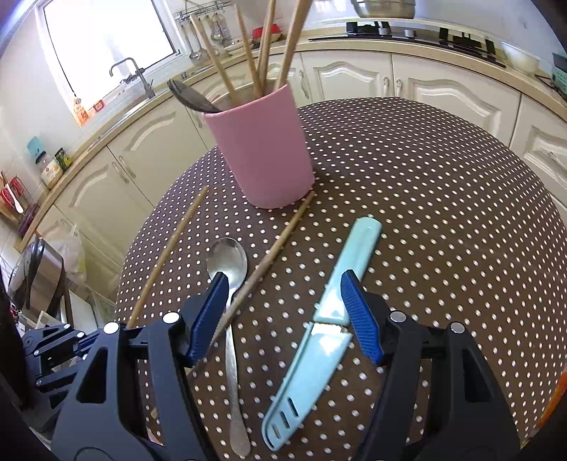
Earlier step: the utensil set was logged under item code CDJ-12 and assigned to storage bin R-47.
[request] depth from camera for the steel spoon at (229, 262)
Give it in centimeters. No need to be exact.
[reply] 20 cm, roughly.
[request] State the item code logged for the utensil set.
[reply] CDJ-12
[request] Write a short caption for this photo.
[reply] Utensils on a polka-dot tablecloth
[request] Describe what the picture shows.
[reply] In a kitchen, a robot gripper reaches over a dark tablecloth with white dots, which holds a pink cup of utensils, a metal spoon, wooden sticks and a light blue two-part object.
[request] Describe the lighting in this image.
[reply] Bright, with daylight from a window
